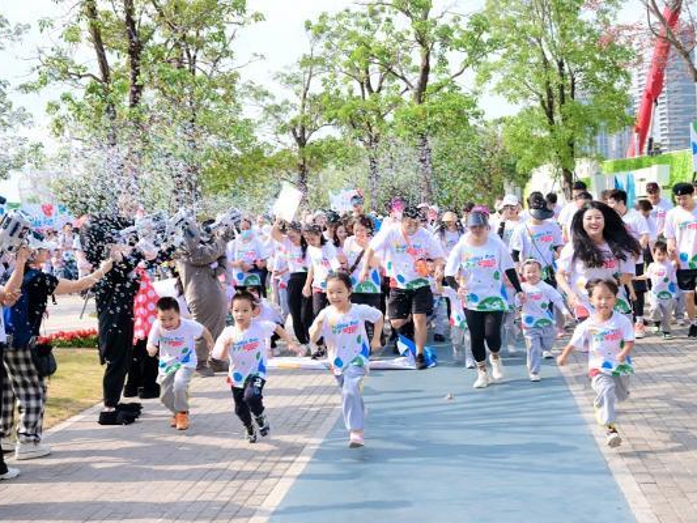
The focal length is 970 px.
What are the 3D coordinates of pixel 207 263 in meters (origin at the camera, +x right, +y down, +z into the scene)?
(-1.65, 0.02, 11.32)

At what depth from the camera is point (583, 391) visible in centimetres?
939

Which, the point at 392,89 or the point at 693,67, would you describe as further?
the point at 392,89

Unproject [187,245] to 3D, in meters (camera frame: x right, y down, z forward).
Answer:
(-1.83, -0.19, 11.00)

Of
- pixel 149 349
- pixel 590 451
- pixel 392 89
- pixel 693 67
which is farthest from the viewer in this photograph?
pixel 392 89

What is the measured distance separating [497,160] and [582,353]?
57.7 meters

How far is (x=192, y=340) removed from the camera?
29.3 ft

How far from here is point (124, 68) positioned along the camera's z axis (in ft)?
72.4

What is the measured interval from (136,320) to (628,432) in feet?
17.5

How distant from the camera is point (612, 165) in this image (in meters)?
39.8

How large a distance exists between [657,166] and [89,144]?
21.4 m

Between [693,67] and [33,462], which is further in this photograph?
[693,67]

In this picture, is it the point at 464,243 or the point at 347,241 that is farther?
the point at 347,241

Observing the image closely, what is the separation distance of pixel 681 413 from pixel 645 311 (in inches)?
311

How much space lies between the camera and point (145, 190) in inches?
557

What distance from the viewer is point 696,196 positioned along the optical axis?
40.6 feet

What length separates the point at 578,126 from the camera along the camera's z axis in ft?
126

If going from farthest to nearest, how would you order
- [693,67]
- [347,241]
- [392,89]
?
1. [392,89]
2. [693,67]
3. [347,241]

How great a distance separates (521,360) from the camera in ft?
38.5

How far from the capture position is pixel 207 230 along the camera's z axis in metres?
11.3

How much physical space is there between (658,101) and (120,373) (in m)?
45.6

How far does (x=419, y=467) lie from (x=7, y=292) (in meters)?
3.15

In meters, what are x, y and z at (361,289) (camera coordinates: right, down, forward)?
(0.16, 0.35, 12.12)
